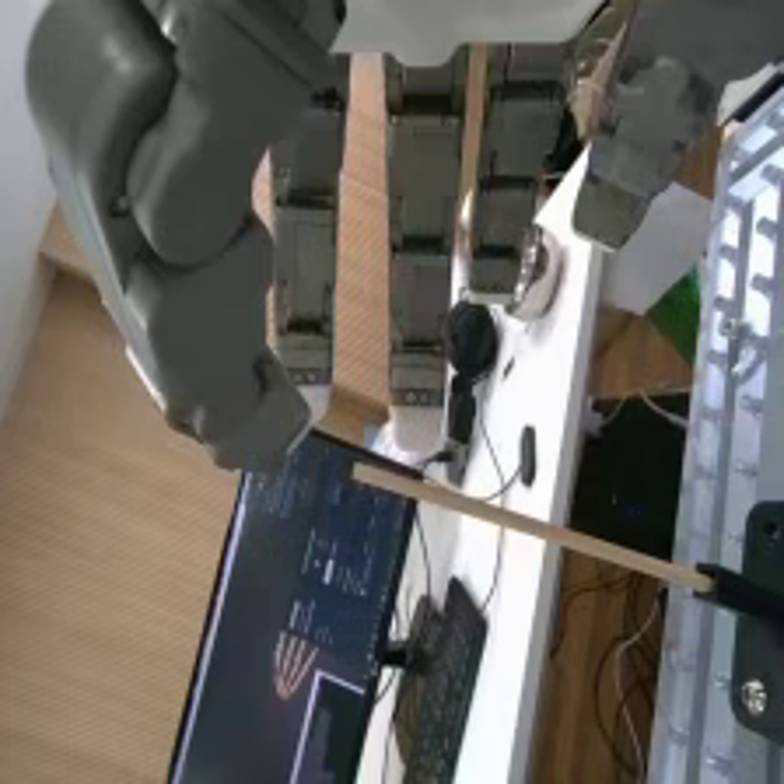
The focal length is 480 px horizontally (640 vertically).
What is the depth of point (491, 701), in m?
0.580
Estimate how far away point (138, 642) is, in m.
2.337
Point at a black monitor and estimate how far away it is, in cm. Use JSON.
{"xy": [292, 652], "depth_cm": 85.7}
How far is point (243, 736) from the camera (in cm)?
84.7
